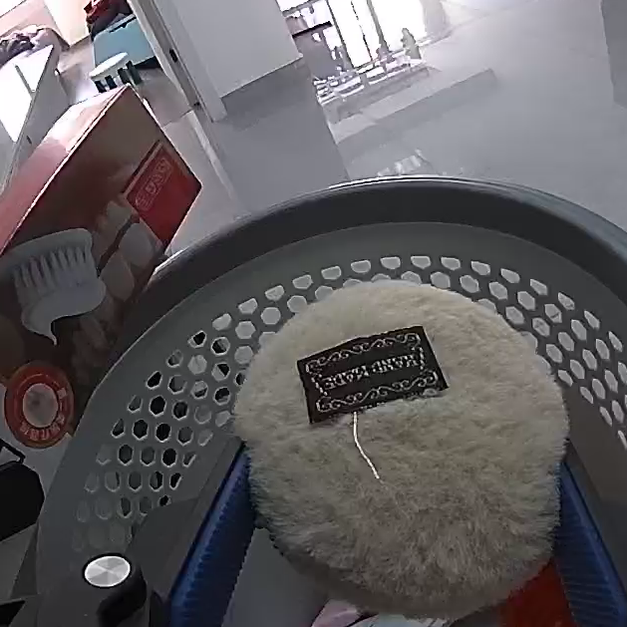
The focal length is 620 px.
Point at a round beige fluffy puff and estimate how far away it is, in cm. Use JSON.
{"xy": [453, 526], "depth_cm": 9.6}
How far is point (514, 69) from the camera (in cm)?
188.0
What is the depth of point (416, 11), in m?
2.532
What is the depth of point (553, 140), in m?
1.533
